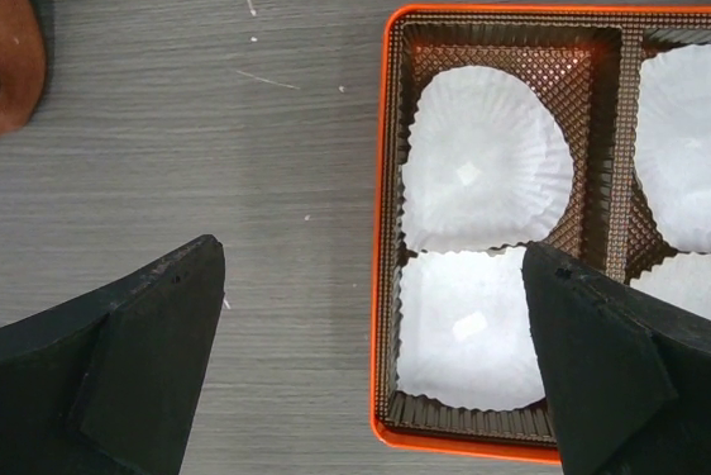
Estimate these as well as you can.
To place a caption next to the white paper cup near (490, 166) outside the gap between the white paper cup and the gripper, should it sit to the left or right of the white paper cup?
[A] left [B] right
B
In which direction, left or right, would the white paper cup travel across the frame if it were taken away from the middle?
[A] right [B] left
A
